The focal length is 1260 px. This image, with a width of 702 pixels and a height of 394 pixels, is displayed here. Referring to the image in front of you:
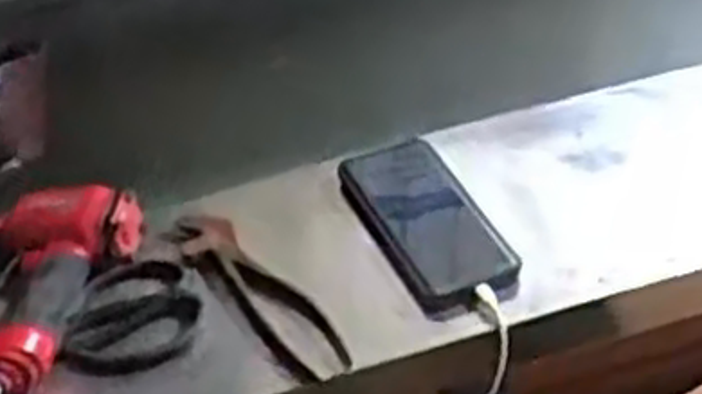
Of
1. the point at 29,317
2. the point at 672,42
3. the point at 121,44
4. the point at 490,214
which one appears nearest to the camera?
the point at 29,317

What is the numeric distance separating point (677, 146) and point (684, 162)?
0.65 inches

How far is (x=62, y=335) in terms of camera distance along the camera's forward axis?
37.56 inches

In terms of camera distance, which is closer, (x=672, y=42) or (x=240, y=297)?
(x=240, y=297)

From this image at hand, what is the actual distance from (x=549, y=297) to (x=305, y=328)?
0.624 feet

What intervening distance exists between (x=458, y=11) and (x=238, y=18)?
0.246 metres

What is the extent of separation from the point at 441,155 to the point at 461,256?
0.419 ft

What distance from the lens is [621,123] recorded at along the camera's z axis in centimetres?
109.4

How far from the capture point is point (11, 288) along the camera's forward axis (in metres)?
1.025

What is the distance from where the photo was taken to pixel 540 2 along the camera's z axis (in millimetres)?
1421

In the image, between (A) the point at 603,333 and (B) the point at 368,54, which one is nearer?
(A) the point at 603,333

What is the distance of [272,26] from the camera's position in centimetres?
134.0

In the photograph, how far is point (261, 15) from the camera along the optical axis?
134.3 cm

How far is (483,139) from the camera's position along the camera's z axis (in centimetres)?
110.9

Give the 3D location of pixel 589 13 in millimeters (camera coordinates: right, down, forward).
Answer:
(270, -208, 1423)

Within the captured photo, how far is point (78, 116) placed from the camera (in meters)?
1.212

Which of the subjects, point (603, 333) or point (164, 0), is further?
point (164, 0)

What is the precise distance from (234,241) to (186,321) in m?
0.083

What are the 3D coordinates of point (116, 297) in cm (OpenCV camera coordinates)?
(-18.5, 8.0, 101.0)

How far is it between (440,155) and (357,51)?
1.021 ft

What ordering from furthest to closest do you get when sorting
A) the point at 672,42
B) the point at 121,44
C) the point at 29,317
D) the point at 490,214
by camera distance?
1. the point at 672,42
2. the point at 121,44
3. the point at 490,214
4. the point at 29,317

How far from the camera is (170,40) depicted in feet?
4.243

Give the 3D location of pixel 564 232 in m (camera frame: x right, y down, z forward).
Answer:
(0.178, 0.030, 1.044)
